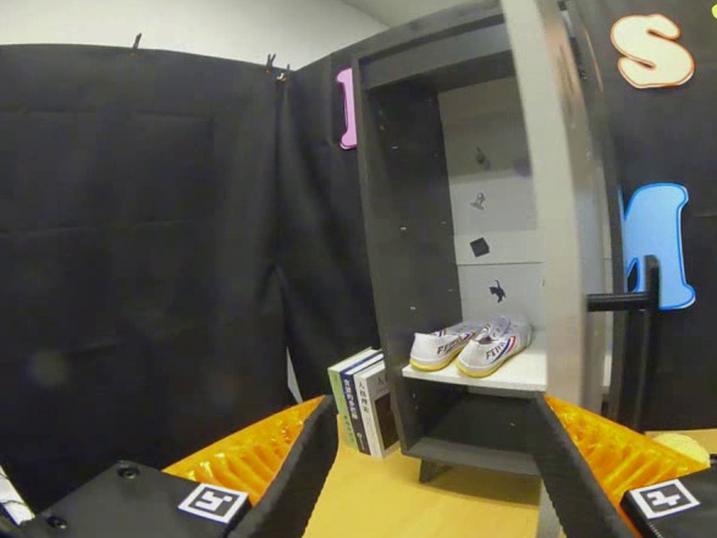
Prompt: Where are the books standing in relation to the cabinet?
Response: Next to it, on its left

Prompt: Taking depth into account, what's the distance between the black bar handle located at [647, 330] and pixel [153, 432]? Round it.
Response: roughly 1.29 meters

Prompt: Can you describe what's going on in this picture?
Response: A gripper with orange, ribbed fingers faces a tall grey cabinet with its door open, showing a pair of white shoes on a shelf. A few books stand beside the cabinet on a yellow surface. Black cloth hangs behind everything, with some colourful letter cutouts on it.

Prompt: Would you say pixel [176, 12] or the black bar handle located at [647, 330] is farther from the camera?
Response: pixel [176, 12]

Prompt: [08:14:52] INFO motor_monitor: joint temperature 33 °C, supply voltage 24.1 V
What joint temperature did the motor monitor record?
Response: The motor monitor recorded a joint temperature of 33 °C.

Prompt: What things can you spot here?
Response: I can see an open cabinet, a pair of shoes, some books, letter cutouts, black curtains and two orange gripper fingers.

